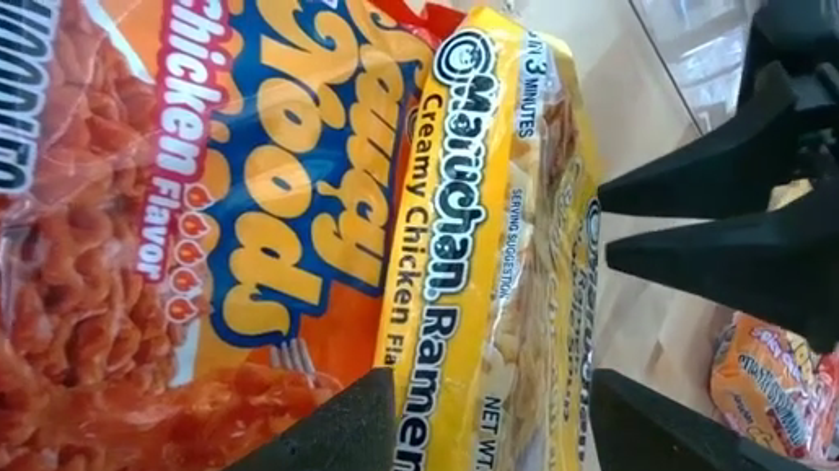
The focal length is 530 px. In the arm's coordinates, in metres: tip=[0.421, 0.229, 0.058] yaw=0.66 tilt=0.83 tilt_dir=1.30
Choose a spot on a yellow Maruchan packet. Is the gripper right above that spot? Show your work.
Yellow Maruchan packet: at (489, 294)
Where the gripper would land: (494, 390)
Error right in the picture ≈ 0.002 m
Error up in the picture ≈ 0.020 m
Picture right, in the arm's axes = (cos(yaw), sin(yaw)) = (cos(0.66), sin(0.66)) = (0.790, 0.613)
Picture up, in the arm's axes = (-sin(yaw), cos(yaw)) = (-0.613, 0.790)
Move = error right × picture right + error up × picture up = 0.002 × (0.790, 0.613) + 0.020 × (-0.613, 0.790) = (-0.011, 0.017) m
Target = tip + move = (0.421, 0.229) + (-0.011, 0.017) = (0.410, 0.246) m
Length of the move = √((-0.011)² + 0.017²) = 0.02025 m
Lined up (within 0.02 m)? 0.02025 ≥ 0.02, so no
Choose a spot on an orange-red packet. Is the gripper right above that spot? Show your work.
Orange-red packet: at (114, 245)
Where the gripper would land: (494, 390)
Error right in the picture ≈ -0.066 m
Error up in the picture ≈ 0.024 m
Picture right, in the arm's axes = (cos(yaw), sin(yaw)) = (cos(0.66), sin(0.66)) = (0.790, 0.613)
Picture up, in the arm's axes = (-sin(yaw), cos(yaw)) = (-0.613, 0.790)
Move = error right × picture right + error up × picture up = -0.066 × (0.790, 0.613) + 0.024 × (-0.613, 0.790) = (-0.067, -0.021) m
Target = tip + move = (0.421, 0.229) + (-0.067, -0.021) = (0.354, 0.208) m
Length of the move = √((-0.067)² + (-0.021)²) = 0.070 m
Lined up (within 0.02 m)? 0.070 ≥ 0.02, so no
